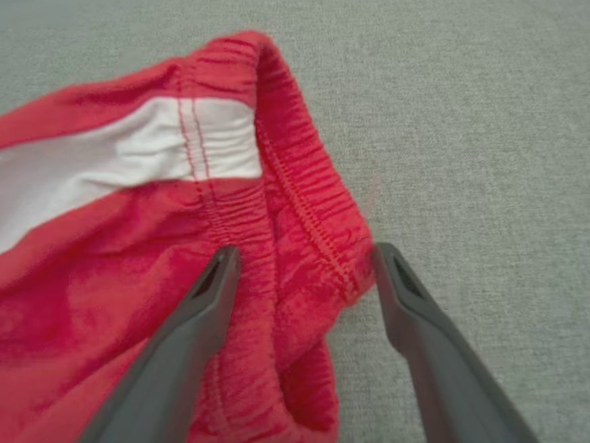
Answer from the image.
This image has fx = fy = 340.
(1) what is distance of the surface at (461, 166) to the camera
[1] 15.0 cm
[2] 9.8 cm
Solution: [1]
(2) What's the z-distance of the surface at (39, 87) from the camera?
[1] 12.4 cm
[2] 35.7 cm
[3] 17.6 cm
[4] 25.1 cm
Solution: [3]
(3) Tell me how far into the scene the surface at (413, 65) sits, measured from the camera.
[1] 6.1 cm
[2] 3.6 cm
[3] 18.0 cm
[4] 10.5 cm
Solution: [3]
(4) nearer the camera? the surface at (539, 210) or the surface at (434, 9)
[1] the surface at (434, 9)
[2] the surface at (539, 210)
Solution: [2]
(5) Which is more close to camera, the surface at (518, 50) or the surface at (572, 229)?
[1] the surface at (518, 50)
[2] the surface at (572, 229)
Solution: [2]
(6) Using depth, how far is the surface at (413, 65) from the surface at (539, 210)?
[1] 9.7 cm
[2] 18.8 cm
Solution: [1]
